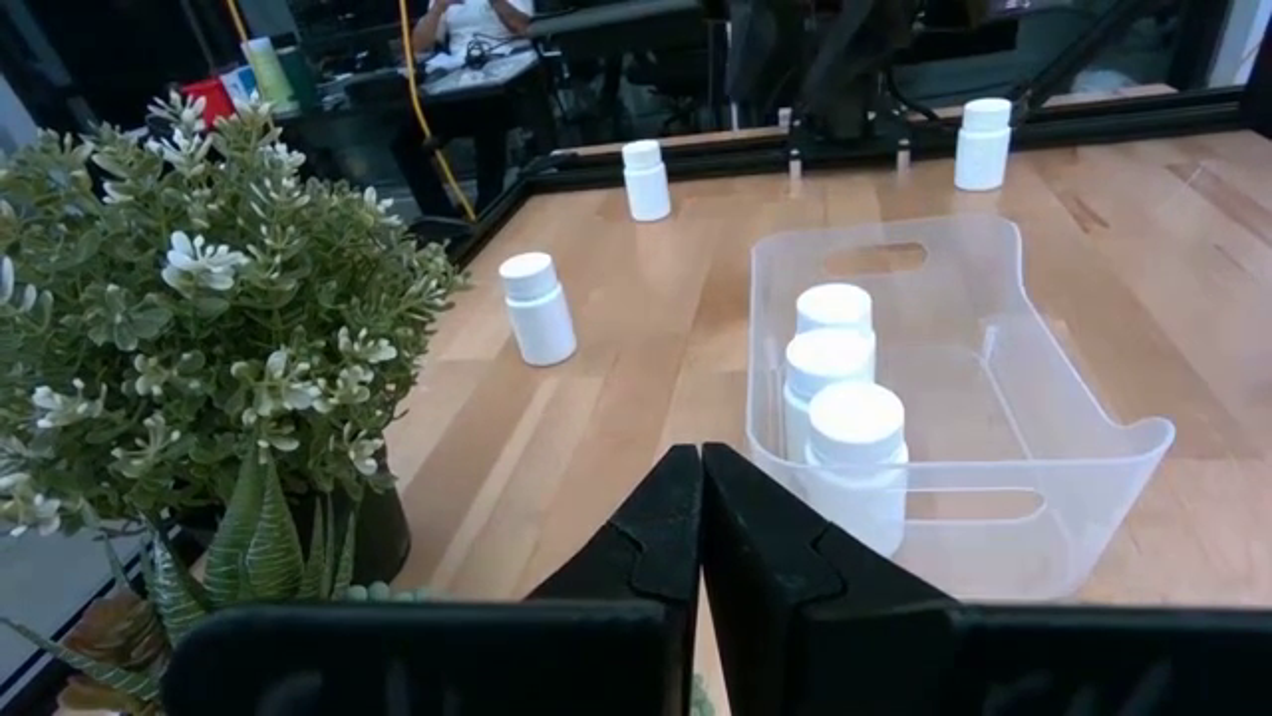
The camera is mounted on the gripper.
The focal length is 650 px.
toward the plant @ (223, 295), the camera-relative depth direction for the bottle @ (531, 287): closer
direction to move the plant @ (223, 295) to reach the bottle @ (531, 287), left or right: right
